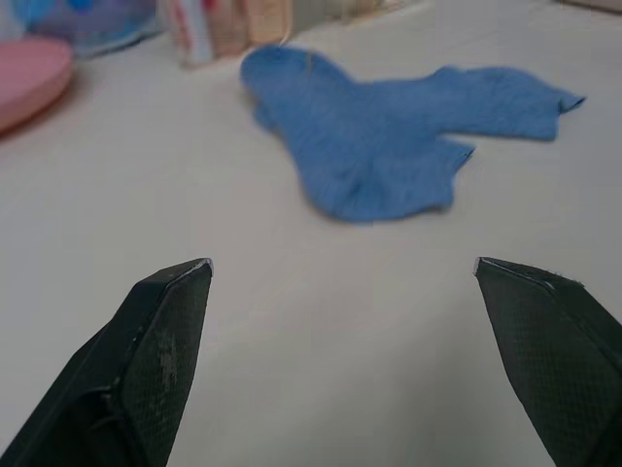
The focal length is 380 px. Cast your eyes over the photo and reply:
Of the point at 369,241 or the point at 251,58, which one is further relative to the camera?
the point at 251,58

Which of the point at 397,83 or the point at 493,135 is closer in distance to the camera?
the point at 493,135

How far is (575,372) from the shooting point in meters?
0.06

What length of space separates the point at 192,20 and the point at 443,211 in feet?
0.95

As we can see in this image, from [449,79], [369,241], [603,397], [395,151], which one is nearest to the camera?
[603,397]

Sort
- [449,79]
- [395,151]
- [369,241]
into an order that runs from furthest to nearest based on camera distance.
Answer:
[449,79] > [395,151] > [369,241]

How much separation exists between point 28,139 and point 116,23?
0.18m

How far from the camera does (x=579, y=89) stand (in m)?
0.27

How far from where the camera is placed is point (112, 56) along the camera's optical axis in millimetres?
459

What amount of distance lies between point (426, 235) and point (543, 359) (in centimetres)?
11.9

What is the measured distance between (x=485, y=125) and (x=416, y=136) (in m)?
0.05

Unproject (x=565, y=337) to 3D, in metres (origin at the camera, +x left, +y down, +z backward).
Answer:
(-0.044, 0.018, -0.066)

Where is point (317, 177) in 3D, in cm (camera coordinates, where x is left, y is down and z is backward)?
(-0.4, -3.3, -22.5)

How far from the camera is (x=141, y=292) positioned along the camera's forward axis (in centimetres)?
7.3

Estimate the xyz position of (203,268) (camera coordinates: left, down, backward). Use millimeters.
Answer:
(26, 8, -94)

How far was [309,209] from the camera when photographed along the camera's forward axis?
21.3 centimetres

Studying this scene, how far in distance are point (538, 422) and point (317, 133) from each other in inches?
8.40

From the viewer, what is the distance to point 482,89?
0.907ft

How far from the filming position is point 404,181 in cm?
21.1

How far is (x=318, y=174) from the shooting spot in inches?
8.94

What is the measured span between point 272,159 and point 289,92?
0.07 m

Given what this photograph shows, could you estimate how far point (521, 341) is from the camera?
80mm
